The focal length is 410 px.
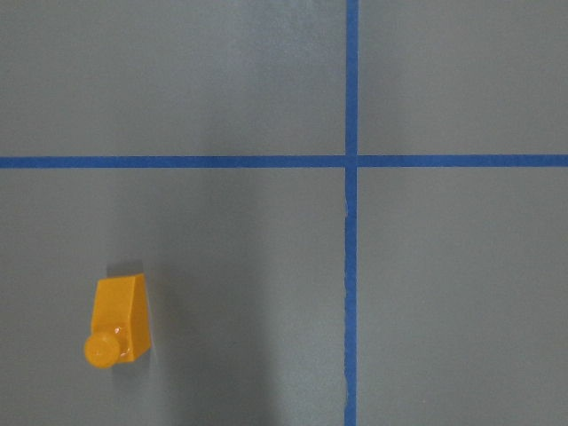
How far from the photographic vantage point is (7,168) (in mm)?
351

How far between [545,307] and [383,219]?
0.494 feet

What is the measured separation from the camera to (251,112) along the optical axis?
345 millimetres

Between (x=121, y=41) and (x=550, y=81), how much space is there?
36.0 cm

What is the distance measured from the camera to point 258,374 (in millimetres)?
344

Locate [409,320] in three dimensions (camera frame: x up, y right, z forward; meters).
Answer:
(-0.090, 0.103, 0.340)

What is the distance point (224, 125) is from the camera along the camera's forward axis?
34.5 cm

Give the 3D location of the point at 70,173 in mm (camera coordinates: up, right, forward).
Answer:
(33, -183, 349)

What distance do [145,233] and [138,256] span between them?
0.02 metres

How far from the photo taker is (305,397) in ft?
1.12

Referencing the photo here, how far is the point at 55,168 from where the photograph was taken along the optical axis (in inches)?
13.78

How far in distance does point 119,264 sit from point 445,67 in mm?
319

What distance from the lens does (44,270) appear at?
0.35 meters

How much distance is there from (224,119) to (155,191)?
0.275 feet

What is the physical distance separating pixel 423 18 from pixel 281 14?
118 mm

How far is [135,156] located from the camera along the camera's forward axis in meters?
0.35

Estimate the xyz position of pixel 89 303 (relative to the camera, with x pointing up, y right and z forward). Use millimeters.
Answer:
(-79, -167, 349)

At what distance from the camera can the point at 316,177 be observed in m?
0.34
